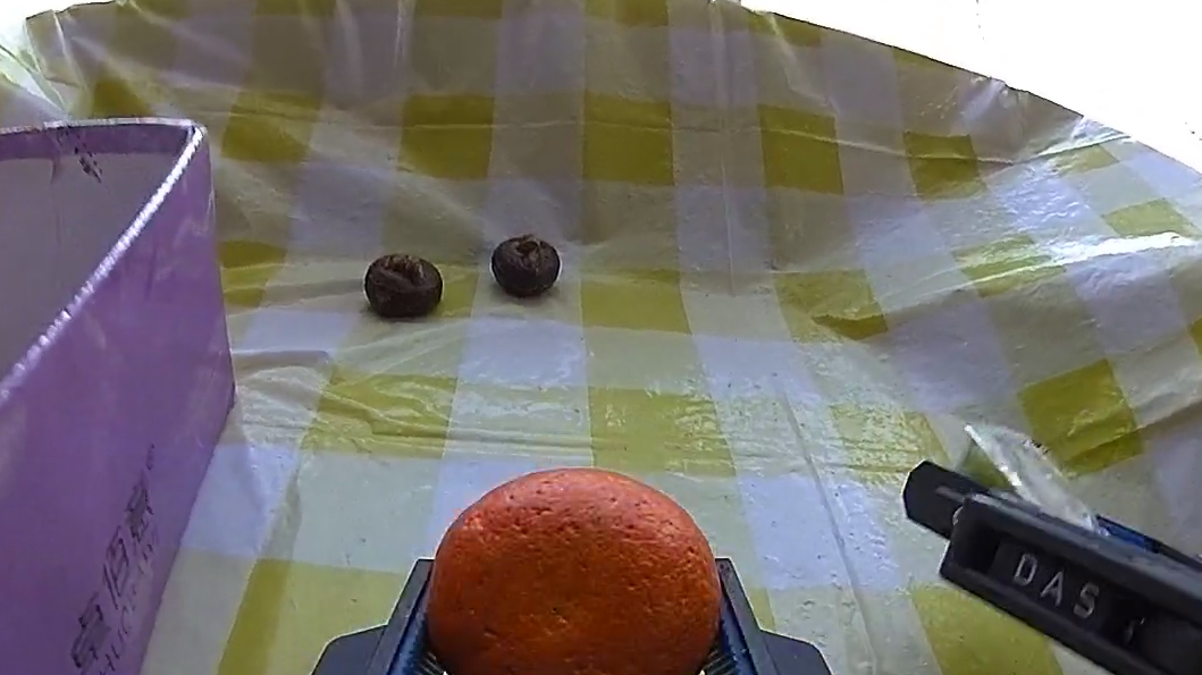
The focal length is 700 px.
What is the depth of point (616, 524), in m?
0.10
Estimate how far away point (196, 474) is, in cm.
23.1
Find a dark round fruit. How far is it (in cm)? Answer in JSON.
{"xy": [404, 287], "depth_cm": 34.2}
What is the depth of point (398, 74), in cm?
40.5
